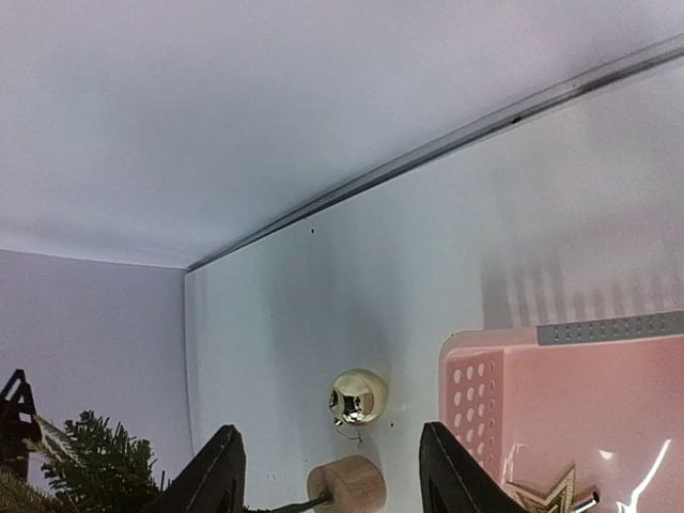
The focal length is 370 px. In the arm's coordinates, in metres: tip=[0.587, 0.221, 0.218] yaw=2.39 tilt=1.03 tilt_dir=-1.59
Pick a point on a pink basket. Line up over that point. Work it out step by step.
Pink basket: at (540, 401)
Going straight down, the gripper lands at: (547, 368)
Error right in the picture ≈ -0.006 m
Error up in the picture ≈ -0.025 m
Picture right, in the arm's axes = (cos(yaw), sin(yaw)) = (cos(2.39), sin(2.39)) = (-0.731, 0.683)
Picture up, in the arm's axes = (-sin(yaw), cos(yaw)) = (-0.683, -0.731)
Move = error right * picture right + error up * picture up = -0.006 * (-0.731, 0.683) + (-0.025) * (-0.683, -0.731) = (0.021, 0.014) m
Goal = tip + move = (0.587, 0.221) + (0.021, 0.014) = (0.608, 0.235) m
Length of the move = sqrt(0.021^2 + 0.014^2) = 0.025 m
Lined up before moving (within 0.02 m)? 0.025 >= 0.02, so no
